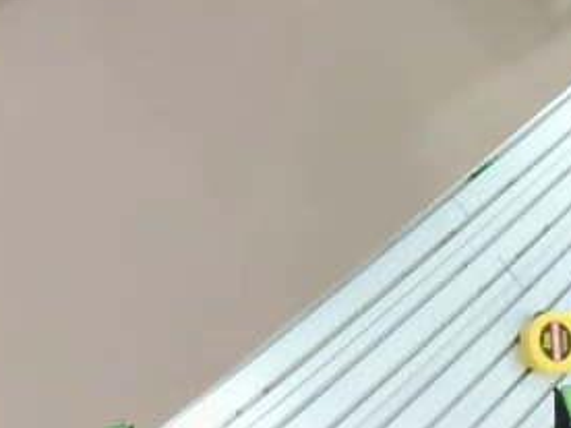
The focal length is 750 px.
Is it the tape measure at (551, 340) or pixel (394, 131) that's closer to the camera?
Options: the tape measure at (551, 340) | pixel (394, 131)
pixel (394, 131)
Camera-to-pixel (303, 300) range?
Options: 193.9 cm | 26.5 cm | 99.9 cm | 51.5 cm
51.5 cm
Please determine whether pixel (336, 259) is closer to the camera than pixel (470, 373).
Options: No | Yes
Yes
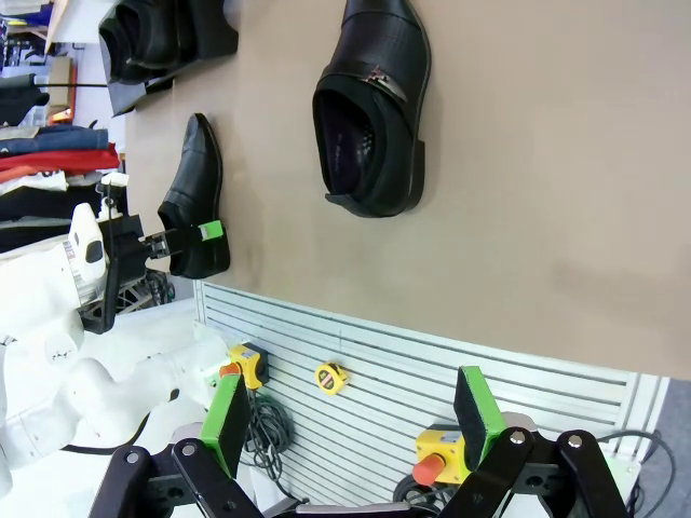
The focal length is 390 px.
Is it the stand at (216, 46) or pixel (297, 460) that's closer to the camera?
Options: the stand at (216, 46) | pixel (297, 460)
the stand at (216, 46)
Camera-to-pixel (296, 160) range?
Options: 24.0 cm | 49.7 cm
49.7 cm
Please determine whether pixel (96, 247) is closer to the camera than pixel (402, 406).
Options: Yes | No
Yes
